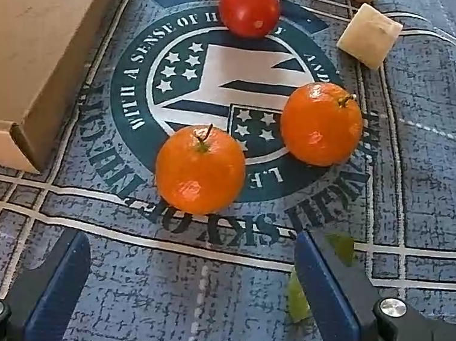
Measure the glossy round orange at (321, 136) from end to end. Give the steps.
True span ≈ 3.4 cm
Endpoints: (321, 83), (321, 166)
Span in pixels = 166 − 83 = 83 px
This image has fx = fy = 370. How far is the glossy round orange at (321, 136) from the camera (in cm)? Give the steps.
Distance = focal length × true span ÷ span in pixels = 370 × 3.4 ÷ 83 = 15.2 cm
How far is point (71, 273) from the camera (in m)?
0.095
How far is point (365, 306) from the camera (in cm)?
7.3
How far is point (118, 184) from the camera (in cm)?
15.1
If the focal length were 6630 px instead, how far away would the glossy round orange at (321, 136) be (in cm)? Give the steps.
Distance = focal length × true span ÷ span in pixels = 6630 × 3.4 ÷ 83 = 271.6 cm
